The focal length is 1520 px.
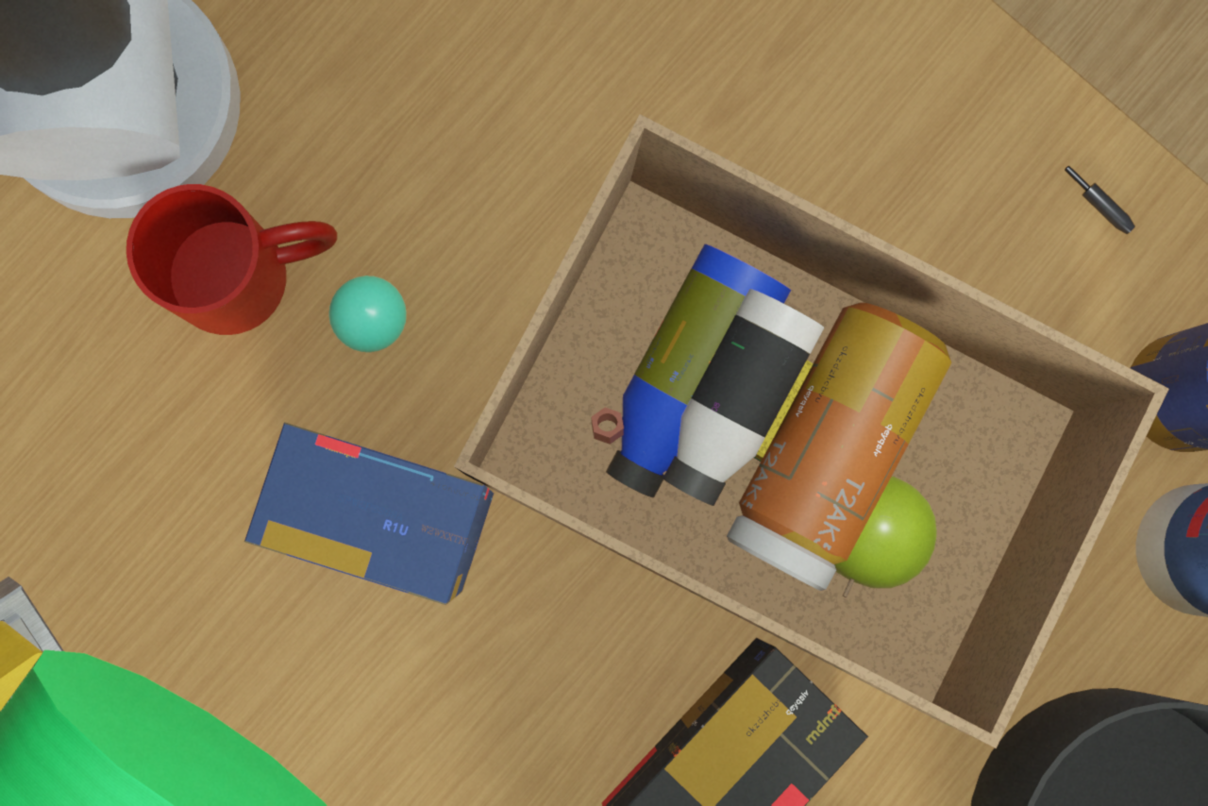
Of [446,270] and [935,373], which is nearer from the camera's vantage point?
[935,373]

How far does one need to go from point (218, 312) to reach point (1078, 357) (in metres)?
0.443

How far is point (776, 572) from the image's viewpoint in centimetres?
86.5

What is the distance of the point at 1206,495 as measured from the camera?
2.689 ft

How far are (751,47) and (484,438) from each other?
295 mm

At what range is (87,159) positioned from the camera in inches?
30.69

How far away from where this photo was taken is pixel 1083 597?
87.5 cm

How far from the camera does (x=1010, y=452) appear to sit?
0.877 metres

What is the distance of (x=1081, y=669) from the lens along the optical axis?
0.871 metres

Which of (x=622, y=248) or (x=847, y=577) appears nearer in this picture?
(x=847, y=577)

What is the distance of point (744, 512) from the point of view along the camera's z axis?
0.777m

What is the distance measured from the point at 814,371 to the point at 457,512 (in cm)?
20.1

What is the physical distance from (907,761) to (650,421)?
25.2 centimetres

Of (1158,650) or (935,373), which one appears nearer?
(935,373)

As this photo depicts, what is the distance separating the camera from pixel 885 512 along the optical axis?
0.797 metres

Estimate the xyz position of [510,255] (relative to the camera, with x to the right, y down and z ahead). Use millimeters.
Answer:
(-54, -85, 877)

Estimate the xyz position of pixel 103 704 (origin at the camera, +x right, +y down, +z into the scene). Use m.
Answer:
(-0.137, 0.083, 0.416)
